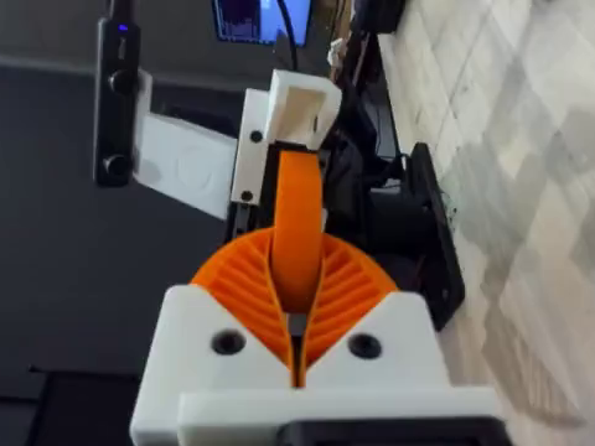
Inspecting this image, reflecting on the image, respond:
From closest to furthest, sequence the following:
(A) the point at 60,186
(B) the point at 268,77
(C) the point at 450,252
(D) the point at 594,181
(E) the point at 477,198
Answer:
1. (D) the point at 594,181
2. (E) the point at 477,198
3. (C) the point at 450,252
4. (A) the point at 60,186
5. (B) the point at 268,77

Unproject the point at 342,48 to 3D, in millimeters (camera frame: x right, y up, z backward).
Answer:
(176, 685, -1775)

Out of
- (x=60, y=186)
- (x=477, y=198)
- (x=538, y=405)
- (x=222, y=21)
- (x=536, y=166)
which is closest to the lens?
(x=538, y=405)

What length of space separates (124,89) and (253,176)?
0.126 m

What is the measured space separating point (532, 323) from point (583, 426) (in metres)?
0.066

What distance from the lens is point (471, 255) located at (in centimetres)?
38.6

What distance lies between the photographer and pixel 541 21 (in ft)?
1.048

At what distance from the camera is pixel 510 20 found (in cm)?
36.1

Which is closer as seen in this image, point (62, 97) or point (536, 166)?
point (536, 166)

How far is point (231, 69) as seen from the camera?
3431mm

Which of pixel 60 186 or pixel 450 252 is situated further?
pixel 60 186

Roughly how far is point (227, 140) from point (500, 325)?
0.239 meters

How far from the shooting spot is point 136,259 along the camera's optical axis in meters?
2.349

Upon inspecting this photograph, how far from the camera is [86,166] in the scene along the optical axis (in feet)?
8.903

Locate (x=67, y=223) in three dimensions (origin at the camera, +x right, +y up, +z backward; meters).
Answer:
(-1.264, -0.004, -2.443)

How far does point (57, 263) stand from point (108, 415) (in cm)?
91.5

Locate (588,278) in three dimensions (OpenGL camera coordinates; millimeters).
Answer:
(159, -30, -253)

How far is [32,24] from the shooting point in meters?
3.038

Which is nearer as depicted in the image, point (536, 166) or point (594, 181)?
point (594, 181)

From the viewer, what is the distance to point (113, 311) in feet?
7.038

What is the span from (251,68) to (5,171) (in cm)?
181.4

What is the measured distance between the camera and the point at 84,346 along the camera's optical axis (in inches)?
79.64

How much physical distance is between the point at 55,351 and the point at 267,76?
2.390 meters
